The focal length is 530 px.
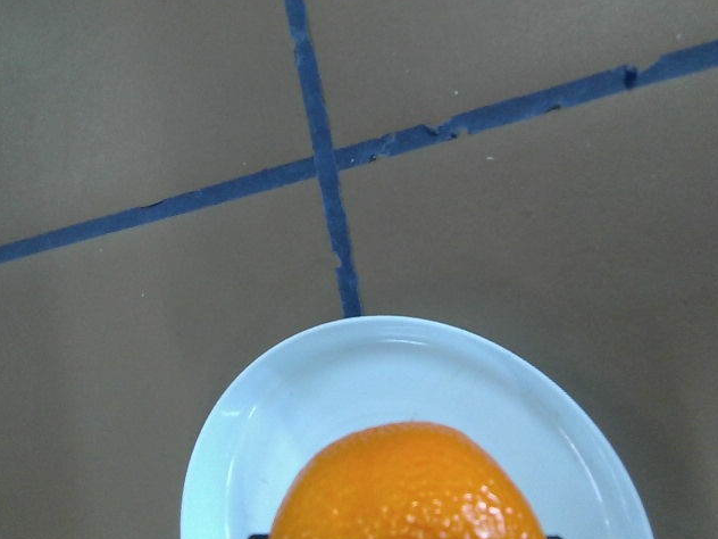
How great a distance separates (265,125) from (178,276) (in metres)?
0.085

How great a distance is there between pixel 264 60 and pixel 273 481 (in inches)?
7.61

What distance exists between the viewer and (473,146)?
0.215 meters

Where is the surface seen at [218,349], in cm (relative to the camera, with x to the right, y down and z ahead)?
(-6.7, 3.8, 25.0)

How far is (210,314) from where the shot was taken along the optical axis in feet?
0.827

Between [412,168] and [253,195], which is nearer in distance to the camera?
[412,168]

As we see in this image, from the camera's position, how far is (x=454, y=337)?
0.655 ft

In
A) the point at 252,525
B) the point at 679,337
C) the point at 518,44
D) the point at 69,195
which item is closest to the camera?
the point at 679,337

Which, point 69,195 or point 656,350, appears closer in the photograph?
point 656,350

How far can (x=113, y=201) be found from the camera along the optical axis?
27.3 centimetres

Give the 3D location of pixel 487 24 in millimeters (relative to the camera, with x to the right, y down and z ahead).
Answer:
(53, -100, 215)

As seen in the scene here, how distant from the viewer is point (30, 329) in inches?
11.38

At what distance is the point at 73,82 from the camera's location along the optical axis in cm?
28.8

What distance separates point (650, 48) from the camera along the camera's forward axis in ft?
0.641

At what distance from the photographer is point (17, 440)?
289 millimetres

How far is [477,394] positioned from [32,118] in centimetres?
28.3

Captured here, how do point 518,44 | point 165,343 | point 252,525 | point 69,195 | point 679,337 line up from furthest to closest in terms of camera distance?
1. point 69,195
2. point 165,343
3. point 252,525
4. point 518,44
5. point 679,337

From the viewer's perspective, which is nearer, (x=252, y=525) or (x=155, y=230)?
(x=252, y=525)

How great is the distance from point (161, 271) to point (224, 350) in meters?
0.052

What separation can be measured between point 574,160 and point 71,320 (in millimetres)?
257

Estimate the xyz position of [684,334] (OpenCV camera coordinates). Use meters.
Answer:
(0.118, 0.024, 0.189)

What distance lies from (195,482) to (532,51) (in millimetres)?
231

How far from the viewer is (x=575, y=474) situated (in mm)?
193
